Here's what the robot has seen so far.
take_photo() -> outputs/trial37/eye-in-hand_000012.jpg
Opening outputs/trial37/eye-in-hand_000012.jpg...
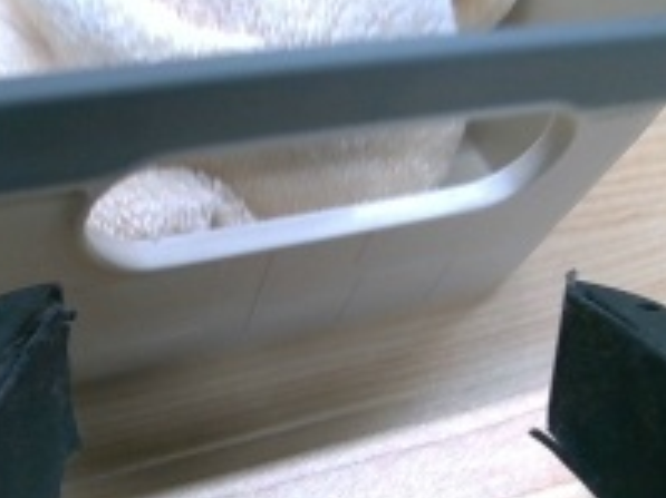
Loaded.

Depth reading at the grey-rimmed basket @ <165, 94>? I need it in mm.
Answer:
89
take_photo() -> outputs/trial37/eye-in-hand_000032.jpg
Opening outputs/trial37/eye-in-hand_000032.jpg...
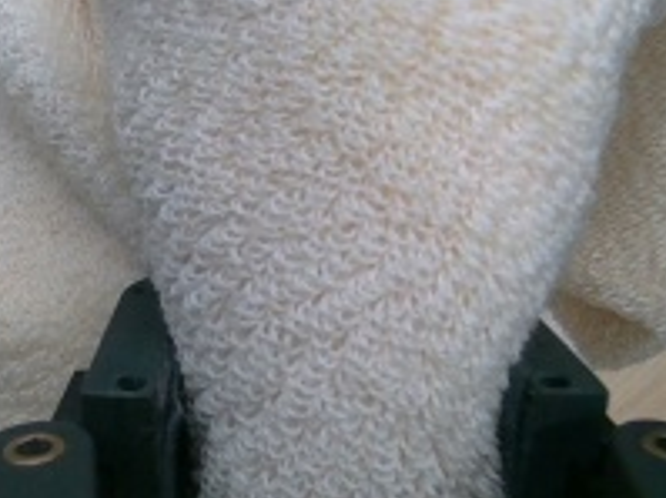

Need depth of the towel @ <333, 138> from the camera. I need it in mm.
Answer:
77
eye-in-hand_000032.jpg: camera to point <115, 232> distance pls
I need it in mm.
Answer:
95
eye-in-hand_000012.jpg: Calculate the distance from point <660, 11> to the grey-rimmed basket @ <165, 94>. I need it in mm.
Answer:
127
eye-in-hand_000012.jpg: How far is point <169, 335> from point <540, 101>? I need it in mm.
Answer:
83
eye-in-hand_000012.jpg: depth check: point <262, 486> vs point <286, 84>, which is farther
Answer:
point <262, 486>
